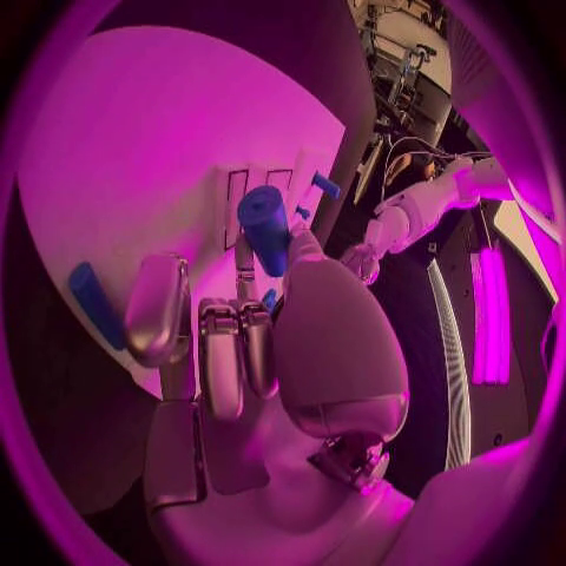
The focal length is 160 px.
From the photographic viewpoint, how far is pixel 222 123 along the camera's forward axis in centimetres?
7.8

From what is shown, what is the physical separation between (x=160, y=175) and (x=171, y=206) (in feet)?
0.061

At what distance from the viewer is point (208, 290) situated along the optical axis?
15.2 cm

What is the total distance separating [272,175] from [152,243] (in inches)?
3.91

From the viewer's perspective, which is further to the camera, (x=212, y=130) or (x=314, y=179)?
(x=314, y=179)

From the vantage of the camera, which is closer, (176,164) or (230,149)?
(176,164)

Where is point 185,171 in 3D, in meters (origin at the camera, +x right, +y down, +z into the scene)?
(-0.056, -0.054, 0.078)

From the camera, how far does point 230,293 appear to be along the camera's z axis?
0.191 metres

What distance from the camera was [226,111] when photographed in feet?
0.248

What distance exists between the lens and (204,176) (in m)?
0.090

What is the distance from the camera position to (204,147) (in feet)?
0.259

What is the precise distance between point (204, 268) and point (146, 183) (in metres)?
0.080

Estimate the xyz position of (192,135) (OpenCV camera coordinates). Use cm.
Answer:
(-4.9, -6.8, 6.8)

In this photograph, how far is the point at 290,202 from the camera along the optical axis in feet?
0.657

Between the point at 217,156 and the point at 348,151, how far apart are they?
379 mm

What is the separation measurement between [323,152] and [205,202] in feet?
0.676

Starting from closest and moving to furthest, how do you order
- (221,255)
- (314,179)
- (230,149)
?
1. (230,149)
2. (221,255)
3. (314,179)

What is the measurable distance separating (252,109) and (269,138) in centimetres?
3.2

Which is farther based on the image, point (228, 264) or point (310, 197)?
point (310, 197)

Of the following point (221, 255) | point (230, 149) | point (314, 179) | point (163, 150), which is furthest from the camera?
point (314, 179)

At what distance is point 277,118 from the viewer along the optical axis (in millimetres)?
110

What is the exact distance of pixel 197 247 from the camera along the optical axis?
0.380ft

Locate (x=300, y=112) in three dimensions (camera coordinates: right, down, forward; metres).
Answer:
(0.022, -0.140, 0.127)
